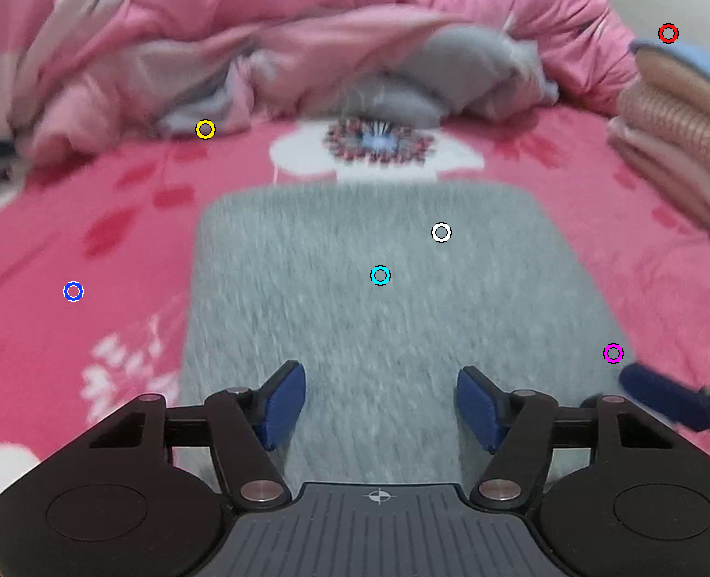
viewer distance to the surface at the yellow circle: 0.447 metres
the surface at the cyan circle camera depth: 0.212 metres
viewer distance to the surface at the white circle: 0.238 metres
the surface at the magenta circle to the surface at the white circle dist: 0.123 metres
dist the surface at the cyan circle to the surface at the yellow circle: 0.361 metres
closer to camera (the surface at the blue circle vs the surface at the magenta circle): the surface at the magenta circle
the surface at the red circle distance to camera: 1.031 metres
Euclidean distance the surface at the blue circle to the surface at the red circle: 2.004 metres
